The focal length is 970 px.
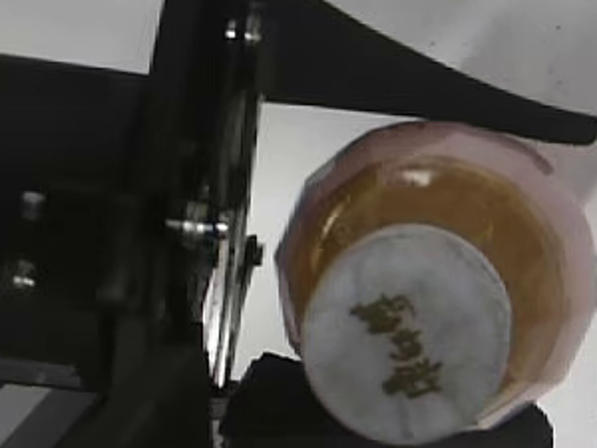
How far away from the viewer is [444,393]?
132 mm

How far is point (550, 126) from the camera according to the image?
19.3cm

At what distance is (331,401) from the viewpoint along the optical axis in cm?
13.6

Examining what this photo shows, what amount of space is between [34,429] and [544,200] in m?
0.71

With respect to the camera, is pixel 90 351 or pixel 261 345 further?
pixel 261 345

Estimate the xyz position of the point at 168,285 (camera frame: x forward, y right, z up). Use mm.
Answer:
(190, -24, -12)

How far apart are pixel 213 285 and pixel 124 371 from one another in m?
0.03

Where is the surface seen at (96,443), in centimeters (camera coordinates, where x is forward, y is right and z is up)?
(9.5, -1.9, -2.1)

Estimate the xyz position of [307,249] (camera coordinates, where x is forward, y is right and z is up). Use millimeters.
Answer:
(177, 2, -5)

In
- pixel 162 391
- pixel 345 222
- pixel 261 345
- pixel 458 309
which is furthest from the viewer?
pixel 261 345

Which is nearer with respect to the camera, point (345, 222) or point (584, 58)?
point (345, 222)

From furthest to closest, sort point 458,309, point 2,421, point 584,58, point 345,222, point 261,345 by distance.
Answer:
point 2,421, point 261,345, point 584,58, point 345,222, point 458,309

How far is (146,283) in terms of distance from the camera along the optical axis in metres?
0.18

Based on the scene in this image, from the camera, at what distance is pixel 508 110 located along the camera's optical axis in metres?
0.19

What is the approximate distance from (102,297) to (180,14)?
0.06m

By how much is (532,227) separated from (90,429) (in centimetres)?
9.4

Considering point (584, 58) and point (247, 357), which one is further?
point (247, 357)

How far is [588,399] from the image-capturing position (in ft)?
1.12

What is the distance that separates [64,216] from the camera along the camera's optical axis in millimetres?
172

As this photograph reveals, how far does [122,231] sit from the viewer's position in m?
0.17

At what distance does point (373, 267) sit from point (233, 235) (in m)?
0.08

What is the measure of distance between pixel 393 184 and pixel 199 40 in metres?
0.05

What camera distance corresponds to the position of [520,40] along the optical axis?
1.084 ft
